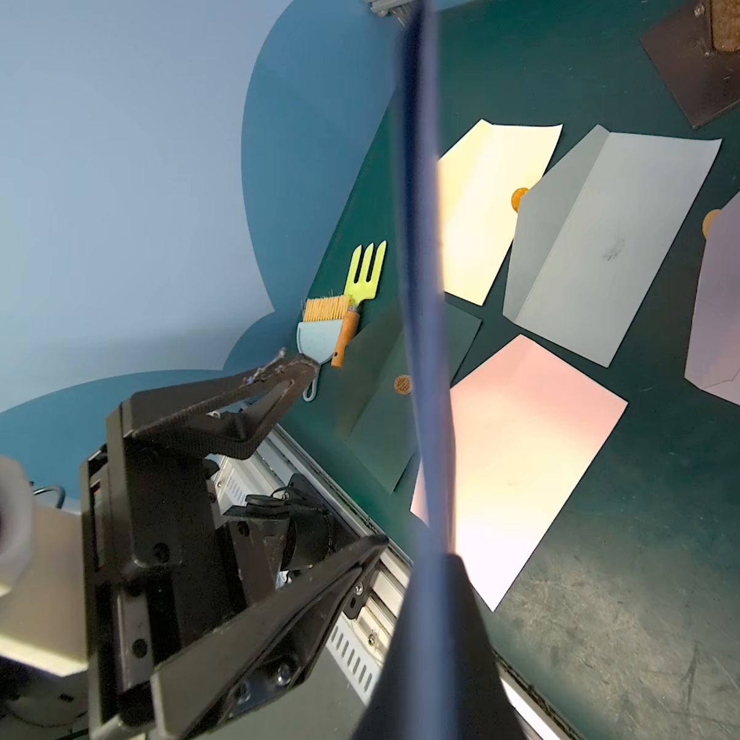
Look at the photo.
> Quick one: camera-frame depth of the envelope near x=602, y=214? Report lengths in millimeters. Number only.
434
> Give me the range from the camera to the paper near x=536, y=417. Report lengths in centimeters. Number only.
41.8
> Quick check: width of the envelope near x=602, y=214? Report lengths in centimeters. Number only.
14.3
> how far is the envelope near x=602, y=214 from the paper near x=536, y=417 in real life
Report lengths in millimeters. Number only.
209
